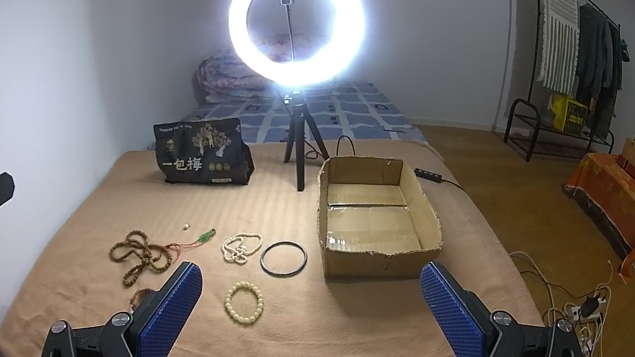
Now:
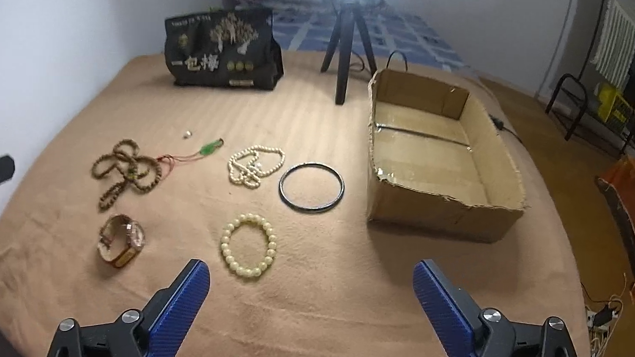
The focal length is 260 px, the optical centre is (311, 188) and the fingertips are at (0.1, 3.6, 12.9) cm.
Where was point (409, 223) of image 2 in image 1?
[353, 275]
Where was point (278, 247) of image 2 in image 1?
[265, 302]
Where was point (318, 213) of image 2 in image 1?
[290, 276]
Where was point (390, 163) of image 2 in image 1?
[339, 234]
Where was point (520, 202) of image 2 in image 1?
[437, 243]
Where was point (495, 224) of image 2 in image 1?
[415, 264]
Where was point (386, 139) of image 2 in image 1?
[336, 215]
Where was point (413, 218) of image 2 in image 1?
[354, 270]
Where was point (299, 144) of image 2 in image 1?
[271, 229]
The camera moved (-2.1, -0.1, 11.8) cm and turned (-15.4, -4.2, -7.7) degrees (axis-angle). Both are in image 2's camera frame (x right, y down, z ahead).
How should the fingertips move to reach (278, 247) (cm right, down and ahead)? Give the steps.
Same point in image 1: (265, 302)
Lens distortion: too large to triangulate
Estimated depth ≈ 23.7 cm
Right of the camera ≈ -3.0 cm
Down from the camera ≈ 5.6 cm
From the fingertips = (right, down, depth) - fingertips = (-3.0, 5.6, 23.7) - (0.1, 3.6, 12.9) = (-3.1, 2.0, 10.8) cm
Between the fingers? no
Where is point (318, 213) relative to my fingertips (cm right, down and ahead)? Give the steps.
Same point in image 1: (290, 276)
Lens distortion: too large to triangulate
Estimated depth ≈ 26.3 cm
Right of the camera = (x - centre x) * depth / focal length = (318 - 311) * 26.3 / 260 = 0.7 cm
Down from the camera = (y - centre y) * depth / focal length = (213 - 188) * 26.3 / 260 = 2.5 cm
From the fingertips = (right, down, depth) - fingertips = (0.7, 2.5, 26.3) - (0.1, 3.6, 12.9) = (0.6, -1.1, 13.4) cm
Between the fingers? no
